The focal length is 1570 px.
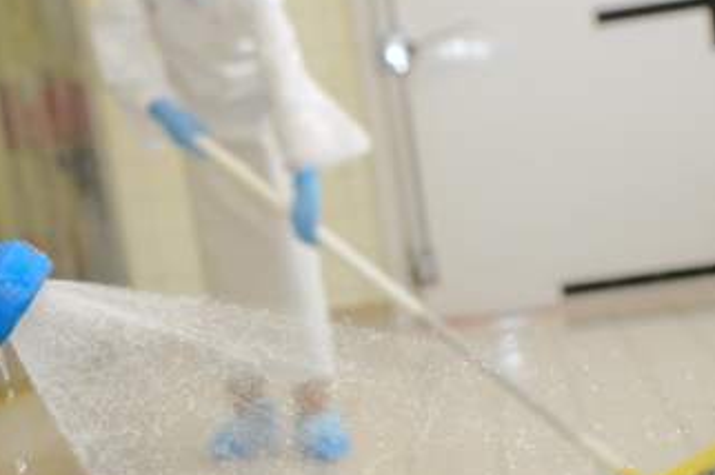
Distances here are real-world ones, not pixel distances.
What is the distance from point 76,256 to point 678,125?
6.77ft

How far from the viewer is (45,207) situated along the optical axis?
17.2 feet

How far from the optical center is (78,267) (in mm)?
5329

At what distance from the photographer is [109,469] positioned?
4.22 feet

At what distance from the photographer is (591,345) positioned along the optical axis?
4541 mm

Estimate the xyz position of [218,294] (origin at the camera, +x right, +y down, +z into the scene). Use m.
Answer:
(-0.34, 0.14, 3.87)

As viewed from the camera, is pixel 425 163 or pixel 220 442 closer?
pixel 220 442

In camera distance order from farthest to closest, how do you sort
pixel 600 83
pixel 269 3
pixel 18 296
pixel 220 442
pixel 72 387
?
pixel 600 83 → pixel 269 3 → pixel 220 442 → pixel 72 387 → pixel 18 296

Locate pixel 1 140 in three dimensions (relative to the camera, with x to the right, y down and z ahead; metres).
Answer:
(-1.18, -0.32, 5.15)

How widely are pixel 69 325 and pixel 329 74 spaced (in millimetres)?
4389

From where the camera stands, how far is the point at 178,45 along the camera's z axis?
3772mm

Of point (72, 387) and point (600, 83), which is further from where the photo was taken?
point (600, 83)

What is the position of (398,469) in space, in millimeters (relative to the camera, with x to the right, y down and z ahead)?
(46, 260, 1766)

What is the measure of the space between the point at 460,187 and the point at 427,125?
0.24m

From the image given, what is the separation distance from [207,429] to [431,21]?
409 centimetres

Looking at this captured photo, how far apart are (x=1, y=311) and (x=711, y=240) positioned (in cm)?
461

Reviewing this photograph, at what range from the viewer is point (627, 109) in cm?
535

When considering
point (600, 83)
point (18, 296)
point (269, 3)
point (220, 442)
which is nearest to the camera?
point (18, 296)

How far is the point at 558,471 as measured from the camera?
2752mm

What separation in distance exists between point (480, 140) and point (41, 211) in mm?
1501

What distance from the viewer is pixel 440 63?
5.36 m

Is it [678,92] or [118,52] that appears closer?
[118,52]

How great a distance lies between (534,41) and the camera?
5.34 meters
